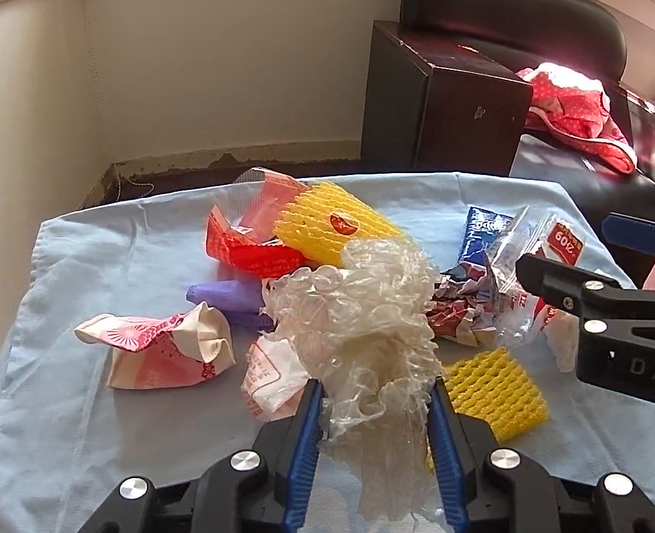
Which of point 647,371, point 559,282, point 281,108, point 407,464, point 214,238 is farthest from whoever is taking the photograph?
point 281,108

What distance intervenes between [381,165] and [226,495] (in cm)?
93.1

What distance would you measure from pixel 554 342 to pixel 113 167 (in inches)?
59.43

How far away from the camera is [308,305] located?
0.421ft

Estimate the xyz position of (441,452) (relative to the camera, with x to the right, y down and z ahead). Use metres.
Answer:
(0.028, 0.046, 0.084)

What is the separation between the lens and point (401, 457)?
10.5 cm

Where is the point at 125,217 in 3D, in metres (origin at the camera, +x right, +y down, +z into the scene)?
(-0.177, -0.044, 0.299)

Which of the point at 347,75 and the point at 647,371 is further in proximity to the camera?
the point at 347,75

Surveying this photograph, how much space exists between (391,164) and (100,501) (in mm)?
777

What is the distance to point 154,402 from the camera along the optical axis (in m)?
0.19

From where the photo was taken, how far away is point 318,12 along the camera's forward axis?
1.00 meters

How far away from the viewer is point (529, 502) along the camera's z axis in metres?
0.05

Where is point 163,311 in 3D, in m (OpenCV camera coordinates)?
(-0.112, 0.029, 0.242)

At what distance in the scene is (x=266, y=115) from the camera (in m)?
1.26

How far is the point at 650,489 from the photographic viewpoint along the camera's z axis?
0.437 ft

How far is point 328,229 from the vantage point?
22.2 centimetres

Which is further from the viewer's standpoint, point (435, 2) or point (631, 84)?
point (631, 84)

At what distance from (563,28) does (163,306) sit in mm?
1264

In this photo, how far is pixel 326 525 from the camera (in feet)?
0.48

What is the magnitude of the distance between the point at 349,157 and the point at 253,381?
131.3 cm

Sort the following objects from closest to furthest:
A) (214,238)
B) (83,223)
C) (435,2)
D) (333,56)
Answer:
(214,238) → (83,223) → (435,2) → (333,56)

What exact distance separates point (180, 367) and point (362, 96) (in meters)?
1.24
